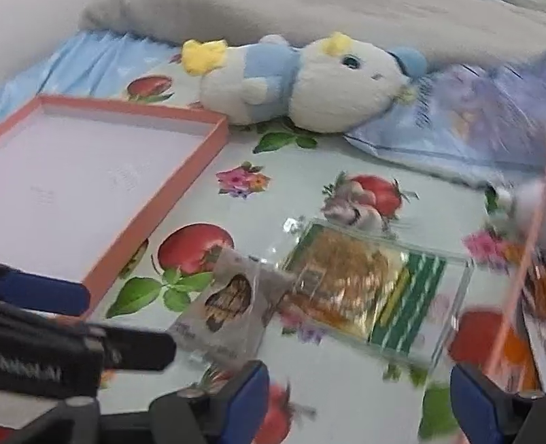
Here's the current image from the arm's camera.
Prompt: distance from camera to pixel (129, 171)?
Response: Roughly 54.2 centimetres.

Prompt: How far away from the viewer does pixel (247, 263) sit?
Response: Roughly 37.6 centimetres.

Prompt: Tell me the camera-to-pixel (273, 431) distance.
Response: Roughly 30.8 centimetres.

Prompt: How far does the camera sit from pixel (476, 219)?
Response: Roughly 44.9 centimetres.

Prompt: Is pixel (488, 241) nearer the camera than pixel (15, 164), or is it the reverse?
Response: Pixel (488, 241).

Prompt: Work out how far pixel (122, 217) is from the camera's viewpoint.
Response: Roughly 48.2 centimetres.

